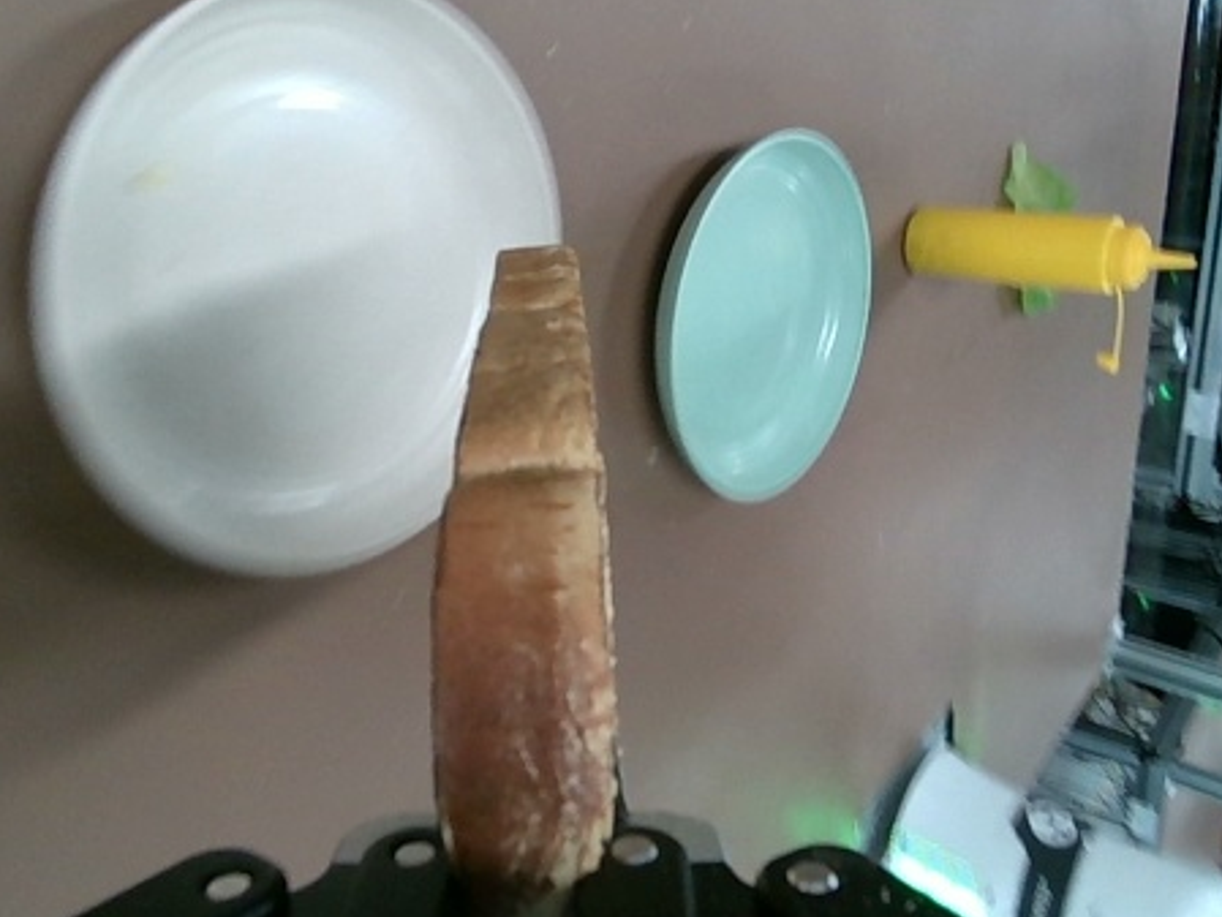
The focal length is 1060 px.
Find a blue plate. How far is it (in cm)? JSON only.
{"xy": [760, 317], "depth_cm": 59.5}
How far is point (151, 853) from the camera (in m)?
0.357
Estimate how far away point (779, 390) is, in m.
0.619
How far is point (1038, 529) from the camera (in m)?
1.108
